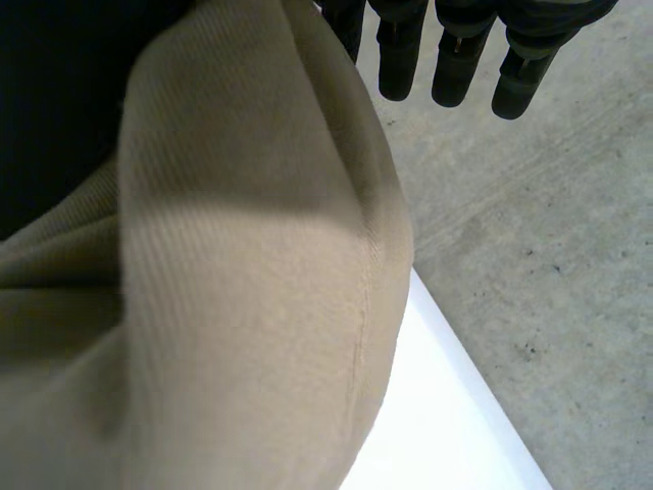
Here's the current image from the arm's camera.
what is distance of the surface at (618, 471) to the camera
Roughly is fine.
48 centimetres
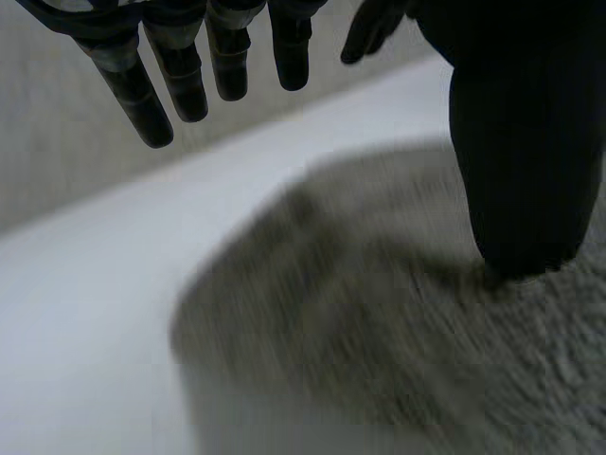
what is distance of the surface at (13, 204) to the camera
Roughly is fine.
55 centimetres
